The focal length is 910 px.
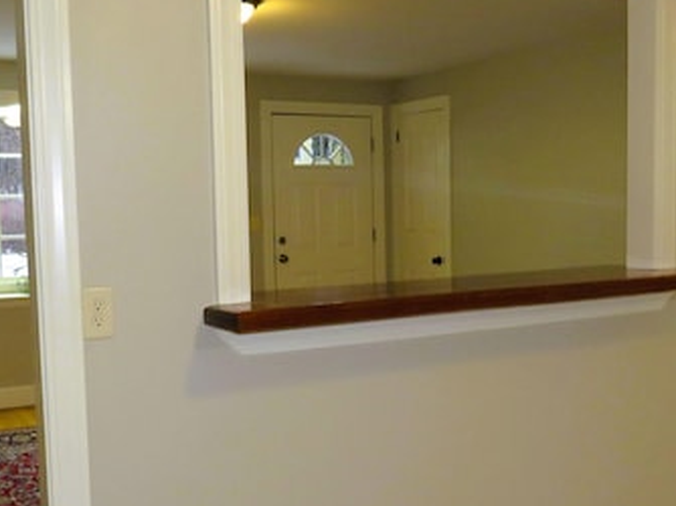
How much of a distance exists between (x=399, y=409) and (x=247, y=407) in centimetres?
48

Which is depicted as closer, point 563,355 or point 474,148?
point 563,355

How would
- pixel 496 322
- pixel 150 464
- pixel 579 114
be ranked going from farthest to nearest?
pixel 579 114, pixel 496 322, pixel 150 464

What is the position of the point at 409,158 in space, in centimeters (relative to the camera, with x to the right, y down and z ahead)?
(55, -71, 702)

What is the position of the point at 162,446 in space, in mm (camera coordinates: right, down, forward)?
(-434, 479, 2238)

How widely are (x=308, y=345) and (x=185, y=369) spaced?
34cm

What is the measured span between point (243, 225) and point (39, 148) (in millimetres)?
529

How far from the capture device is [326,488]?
8.13ft

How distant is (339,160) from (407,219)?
693mm

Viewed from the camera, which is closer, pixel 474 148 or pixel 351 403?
pixel 351 403

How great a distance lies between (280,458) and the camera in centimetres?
240

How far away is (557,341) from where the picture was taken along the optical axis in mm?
2885

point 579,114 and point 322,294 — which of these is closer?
point 322,294

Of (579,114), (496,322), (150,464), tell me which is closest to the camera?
(150,464)

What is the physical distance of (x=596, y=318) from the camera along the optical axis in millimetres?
2961

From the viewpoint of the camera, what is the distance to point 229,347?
2.30m

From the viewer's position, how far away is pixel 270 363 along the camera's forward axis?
2.37m

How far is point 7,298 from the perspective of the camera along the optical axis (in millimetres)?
6091

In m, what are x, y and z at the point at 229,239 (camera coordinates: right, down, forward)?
(-0.27, -0.03, 2.28)

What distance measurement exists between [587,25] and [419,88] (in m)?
1.95

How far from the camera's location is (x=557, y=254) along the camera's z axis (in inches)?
221

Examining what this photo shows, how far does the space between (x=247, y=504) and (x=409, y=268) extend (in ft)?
15.8

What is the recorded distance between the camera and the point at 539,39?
5.53 m
